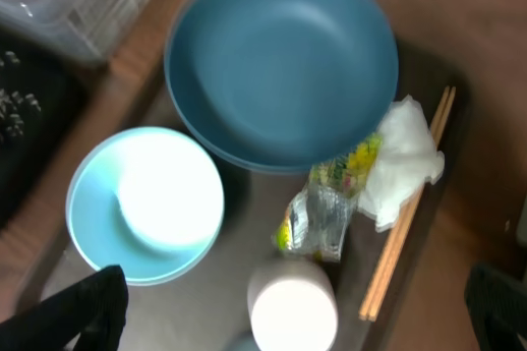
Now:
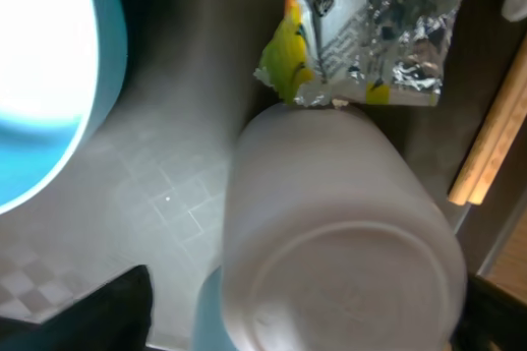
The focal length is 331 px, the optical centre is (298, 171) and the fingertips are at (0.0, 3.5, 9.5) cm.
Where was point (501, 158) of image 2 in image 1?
[381, 290]
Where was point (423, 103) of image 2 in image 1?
[335, 260]
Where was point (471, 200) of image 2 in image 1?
[369, 316]
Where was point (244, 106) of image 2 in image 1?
[266, 253]
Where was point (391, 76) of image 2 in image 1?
[322, 246]
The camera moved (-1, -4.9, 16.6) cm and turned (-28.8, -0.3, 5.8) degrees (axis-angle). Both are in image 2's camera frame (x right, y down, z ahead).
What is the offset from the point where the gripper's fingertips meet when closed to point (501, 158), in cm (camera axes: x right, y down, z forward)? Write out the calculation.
In image 1: (381, 290)
Lens distortion: small
Without the rotation = (381, 290) rotated by (28.8, 0.3, -5.8) degrees = (382, 110)
Parallax in x = 382 - 501 = -119 px
Pixels from centre = 382 - 298 = 84 px
Depth = (focal length * move right - pixels from centre * move ahead) / parallax = (331 * (-1) - 84 * 16.6) / (-119) = (-331 - 1394.4) / (-119) = -1725.4 / (-119) = 14.5 cm
Right of the camera = (x - centre x) * depth / focal length = (501 - 298) * 14.5 / 331 = 8.9 cm
Down from the camera = (y - centre y) * depth / focal length = (158 - 171) * 14.5 / 331 = -0.6 cm
From the fingertips = (right, down, depth) - fingertips = (8.9, -0.6, 14.5) - (0.0, 3.5, 9.5) = (8.9, -4.1, 5.0) cm
Between the fingers? no
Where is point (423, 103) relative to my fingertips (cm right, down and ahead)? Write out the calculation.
In image 1: (335, 260)
Lens distortion: small
Without the rotation = (335, 260) rotated by (28.8, 0.3, -5.8) degrees = (337, 86)
Parallax in x = 337 - 423 = -86 px
Pixels from centre = 337 - 298 = 39 px
Depth = (focal length * move right - pixels from centre * move ahead) / parallax = (331 * (-1) - 39 * 16.6) / (-86) = (-331 - 647.4) / (-86) = -978.4 / (-86) = 11.4 cm
Right of the camera = (x - centre x) * depth / focal length = (423 - 298) * 11.4 / 331 = 4.3 cm
Down from the camera = (y - centre y) * depth / focal length = (103 - 171) * 11.4 / 331 = -2.3 cm
From the fingertips = (right, down, depth) - fingertips = (4.3, -2.3, 11.4) - (0.0, 3.5, 9.5) = (4.3, -5.8, 1.9) cm
Between the fingers? no
